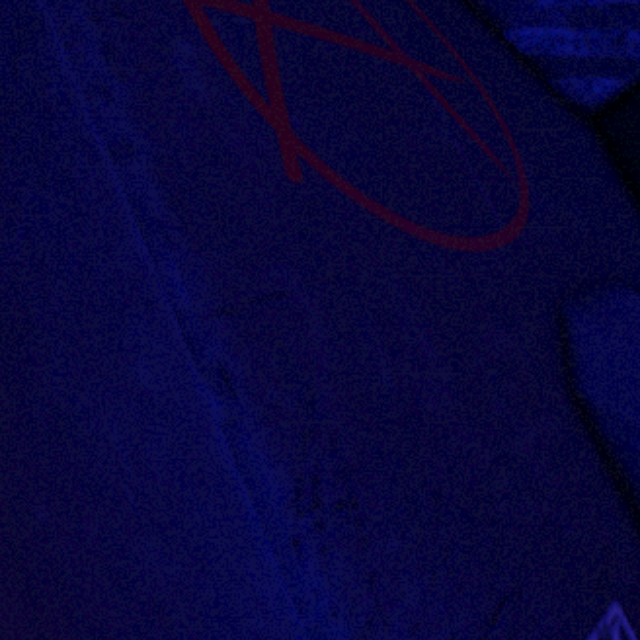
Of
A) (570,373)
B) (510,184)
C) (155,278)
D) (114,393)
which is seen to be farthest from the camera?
(510,184)

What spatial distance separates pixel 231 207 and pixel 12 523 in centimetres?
171

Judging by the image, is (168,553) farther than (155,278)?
Yes

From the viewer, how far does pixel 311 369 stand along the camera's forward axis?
166 cm

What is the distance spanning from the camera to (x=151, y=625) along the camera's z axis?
1.95 m

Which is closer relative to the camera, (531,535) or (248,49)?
(531,535)

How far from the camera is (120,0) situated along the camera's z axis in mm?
1822

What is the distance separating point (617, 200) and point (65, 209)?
2991 mm

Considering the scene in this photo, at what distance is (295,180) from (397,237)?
401 millimetres

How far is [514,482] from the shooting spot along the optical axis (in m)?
1.92

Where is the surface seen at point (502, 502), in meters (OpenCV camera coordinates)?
(0.56, 0.55, 1.85)

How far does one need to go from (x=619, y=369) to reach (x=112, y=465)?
1.81 m

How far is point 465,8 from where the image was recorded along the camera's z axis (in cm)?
330

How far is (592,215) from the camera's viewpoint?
10.4 ft

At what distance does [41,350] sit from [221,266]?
2.76 feet

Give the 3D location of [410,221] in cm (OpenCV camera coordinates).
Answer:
(33, -35, 218)

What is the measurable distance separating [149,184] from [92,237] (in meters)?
0.26

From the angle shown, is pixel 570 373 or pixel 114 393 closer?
pixel 114 393

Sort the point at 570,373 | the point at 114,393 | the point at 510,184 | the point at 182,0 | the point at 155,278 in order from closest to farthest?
the point at 155,278, the point at 114,393, the point at 182,0, the point at 570,373, the point at 510,184

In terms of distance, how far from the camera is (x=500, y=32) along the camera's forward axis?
3.46m

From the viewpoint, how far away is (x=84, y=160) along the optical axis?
67.7 inches

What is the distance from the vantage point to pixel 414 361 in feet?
6.20

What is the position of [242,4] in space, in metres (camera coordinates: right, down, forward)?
(-0.25, -1.07, 2.14)
